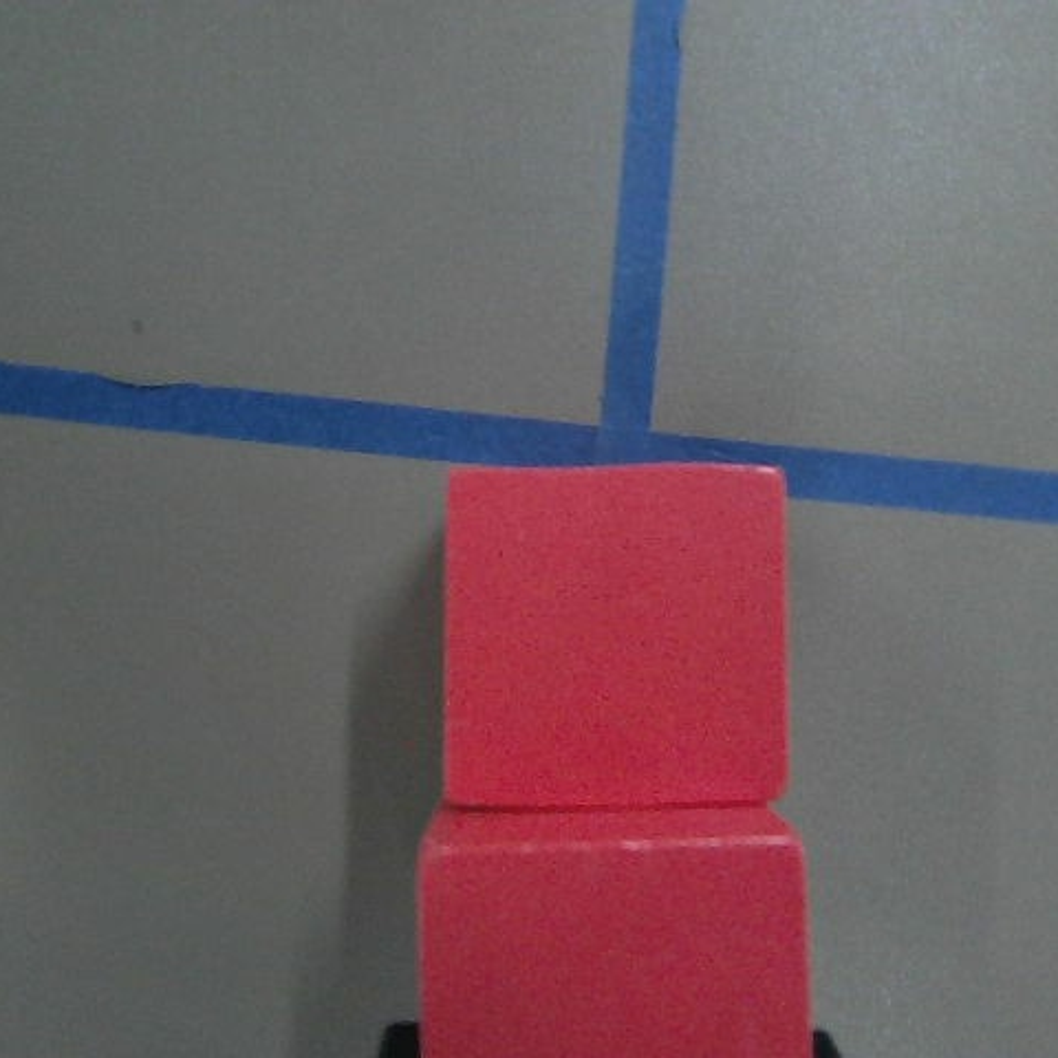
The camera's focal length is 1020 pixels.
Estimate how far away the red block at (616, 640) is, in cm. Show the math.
Actual span ≈ 4.9 cm
Opposite edges: (616, 468), (616, 805)
Span in the image = 805 - 468 = 337 px
Distance = focal length · actual span / span in the image = 1020 · 4.9 / 337 = 14.8 cm
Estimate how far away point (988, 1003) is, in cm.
19.5
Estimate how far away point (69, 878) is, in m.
0.198
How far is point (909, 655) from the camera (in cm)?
19.7
